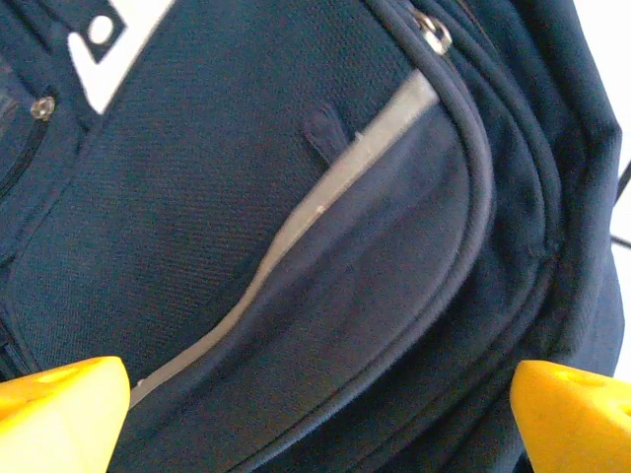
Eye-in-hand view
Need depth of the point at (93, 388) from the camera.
I'd estimate 3.2 inches.
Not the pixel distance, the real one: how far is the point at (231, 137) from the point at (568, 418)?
It's about 5.4 inches.
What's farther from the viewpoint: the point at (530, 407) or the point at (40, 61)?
The point at (40, 61) sits farther back.
